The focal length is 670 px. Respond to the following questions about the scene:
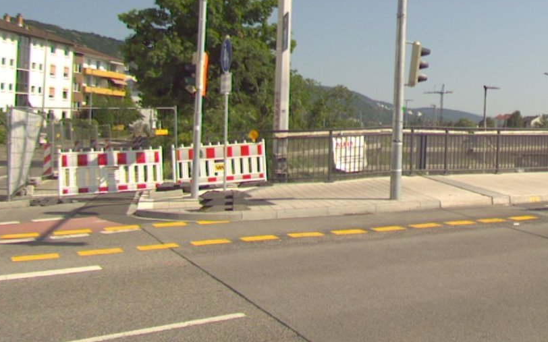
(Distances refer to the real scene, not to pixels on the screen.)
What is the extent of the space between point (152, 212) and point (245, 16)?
2260 cm

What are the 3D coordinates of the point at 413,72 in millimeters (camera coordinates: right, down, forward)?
(2829, -1936, 13344)

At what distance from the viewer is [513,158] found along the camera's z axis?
19261mm

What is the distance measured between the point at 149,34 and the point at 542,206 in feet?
77.7

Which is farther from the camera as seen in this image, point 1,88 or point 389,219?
point 1,88

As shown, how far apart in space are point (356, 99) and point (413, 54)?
13677 millimetres

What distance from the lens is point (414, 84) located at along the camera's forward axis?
13.3m

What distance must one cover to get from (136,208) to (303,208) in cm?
398

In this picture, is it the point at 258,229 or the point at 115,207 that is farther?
the point at 115,207

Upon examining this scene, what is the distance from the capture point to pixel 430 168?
19352mm

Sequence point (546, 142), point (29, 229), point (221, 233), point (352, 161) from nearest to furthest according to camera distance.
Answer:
point (221, 233) → point (29, 229) → point (352, 161) → point (546, 142)

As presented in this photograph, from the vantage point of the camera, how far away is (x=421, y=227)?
36.0ft

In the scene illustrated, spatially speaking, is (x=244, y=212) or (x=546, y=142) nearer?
(x=244, y=212)

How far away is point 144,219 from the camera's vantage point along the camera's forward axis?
483 inches

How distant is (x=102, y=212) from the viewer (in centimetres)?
1383

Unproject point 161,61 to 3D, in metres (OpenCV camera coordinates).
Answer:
(-4.89, -4.83, 31.44)

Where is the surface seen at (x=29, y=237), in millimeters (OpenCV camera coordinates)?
(-3470, 913, 10771)

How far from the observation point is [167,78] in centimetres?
3227

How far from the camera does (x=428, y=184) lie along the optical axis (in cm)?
1655

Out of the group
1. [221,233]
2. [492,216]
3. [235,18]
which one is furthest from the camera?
[235,18]

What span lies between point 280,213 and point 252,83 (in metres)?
18.7

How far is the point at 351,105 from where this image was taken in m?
26.7

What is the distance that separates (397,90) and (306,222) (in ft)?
11.2
